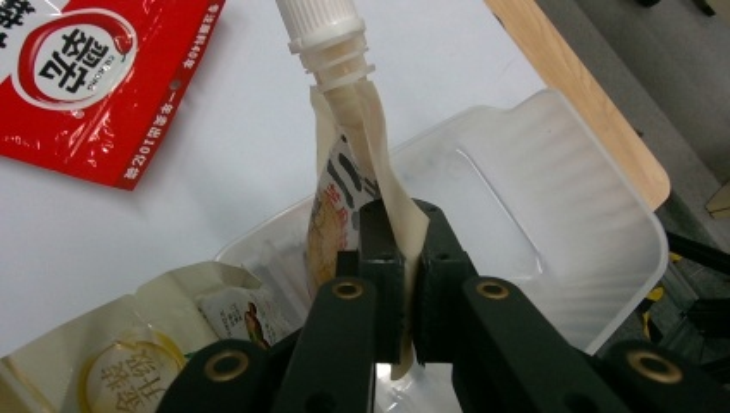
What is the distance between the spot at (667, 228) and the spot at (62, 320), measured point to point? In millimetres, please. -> Roughly 1463mm.
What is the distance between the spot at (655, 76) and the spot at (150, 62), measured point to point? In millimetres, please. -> Roughly 1658mm.
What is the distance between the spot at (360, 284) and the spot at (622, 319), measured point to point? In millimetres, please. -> Roughly 185mm.
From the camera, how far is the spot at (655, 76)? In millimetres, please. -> Roughly 1339mm.
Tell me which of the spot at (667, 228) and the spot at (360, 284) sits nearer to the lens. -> The spot at (360, 284).
